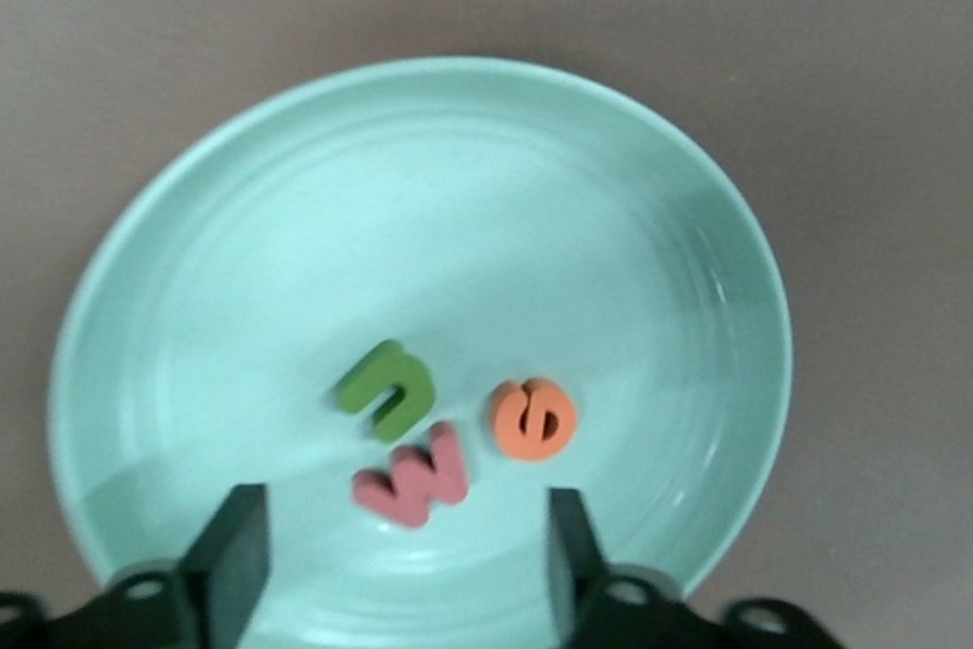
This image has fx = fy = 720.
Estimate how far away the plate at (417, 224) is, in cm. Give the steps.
Real span ≈ 19.4 cm
Edge pixels: (51, 381), (789, 381)
Apparent span = 789 - 51 = 738 px
Distance = focal length · real span / apparent span = 720 · 19.4 / 738 = 18.9 cm
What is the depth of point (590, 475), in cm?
23.1
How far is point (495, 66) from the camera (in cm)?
16.5
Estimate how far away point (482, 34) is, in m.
0.189
